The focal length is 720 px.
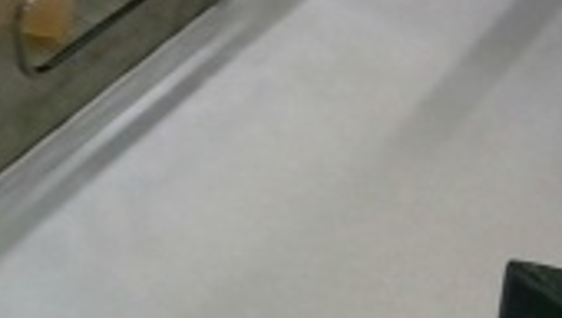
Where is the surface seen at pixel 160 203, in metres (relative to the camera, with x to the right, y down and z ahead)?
(-0.040, 0.015, 0.237)

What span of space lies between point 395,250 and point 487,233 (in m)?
0.033

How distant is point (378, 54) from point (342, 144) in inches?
2.02

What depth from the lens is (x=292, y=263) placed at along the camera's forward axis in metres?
0.229

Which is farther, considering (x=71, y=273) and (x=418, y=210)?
(x=418, y=210)

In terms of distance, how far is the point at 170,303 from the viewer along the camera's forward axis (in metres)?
0.214

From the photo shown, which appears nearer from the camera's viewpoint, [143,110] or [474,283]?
[474,283]

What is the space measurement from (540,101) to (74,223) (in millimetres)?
183

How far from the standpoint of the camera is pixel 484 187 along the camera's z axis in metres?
0.262

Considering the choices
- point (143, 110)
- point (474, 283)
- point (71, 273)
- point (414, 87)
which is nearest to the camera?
point (71, 273)

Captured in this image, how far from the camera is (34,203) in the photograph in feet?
0.753

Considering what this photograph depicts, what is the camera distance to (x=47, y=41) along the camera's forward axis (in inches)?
10.56

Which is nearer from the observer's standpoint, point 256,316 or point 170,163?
point 256,316

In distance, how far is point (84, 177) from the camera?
239 mm

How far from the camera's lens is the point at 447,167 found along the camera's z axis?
0.874 feet

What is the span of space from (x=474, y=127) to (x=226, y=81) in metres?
0.093

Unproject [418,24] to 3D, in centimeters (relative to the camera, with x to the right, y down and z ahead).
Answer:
(5.5, -5.4, 31.5)

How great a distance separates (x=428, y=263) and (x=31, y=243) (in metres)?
0.127

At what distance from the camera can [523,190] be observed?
0.264 m

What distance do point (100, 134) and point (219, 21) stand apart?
0.076m

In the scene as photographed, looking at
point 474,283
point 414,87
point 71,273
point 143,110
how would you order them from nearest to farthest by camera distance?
point 71,273 < point 474,283 < point 143,110 < point 414,87

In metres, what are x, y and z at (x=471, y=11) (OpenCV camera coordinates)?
(0.078, -0.060, 0.326)

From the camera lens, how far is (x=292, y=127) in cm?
26.8
